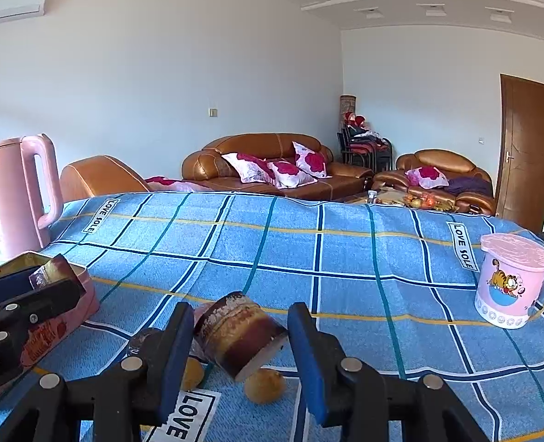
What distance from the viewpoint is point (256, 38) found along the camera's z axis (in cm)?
289.4

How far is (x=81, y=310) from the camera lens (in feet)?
0.756

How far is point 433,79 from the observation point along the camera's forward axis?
10.565 feet

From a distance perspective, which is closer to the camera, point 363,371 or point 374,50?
point 363,371

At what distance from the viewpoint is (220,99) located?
9.069 feet

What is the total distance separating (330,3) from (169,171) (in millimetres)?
3157

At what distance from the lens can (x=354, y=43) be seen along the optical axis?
3.870 m

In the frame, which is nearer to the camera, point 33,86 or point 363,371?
point 363,371

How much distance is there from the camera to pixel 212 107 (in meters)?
2.713

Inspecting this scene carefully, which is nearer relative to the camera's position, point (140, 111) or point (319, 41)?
point (140, 111)

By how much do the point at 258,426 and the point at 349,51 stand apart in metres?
5.004

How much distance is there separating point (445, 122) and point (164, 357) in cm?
429.7

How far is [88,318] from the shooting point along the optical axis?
0.239 meters

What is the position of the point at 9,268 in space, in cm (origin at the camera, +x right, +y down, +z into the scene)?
(-33.9, 5.7, 24.6)

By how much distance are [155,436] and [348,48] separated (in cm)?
507.3

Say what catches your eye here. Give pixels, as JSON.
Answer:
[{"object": "pink cartoon tub", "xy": [511, 282]}]

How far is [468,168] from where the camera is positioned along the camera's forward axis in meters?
2.888

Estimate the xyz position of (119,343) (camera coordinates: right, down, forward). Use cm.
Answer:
(-13.5, 11.1, 21.1)
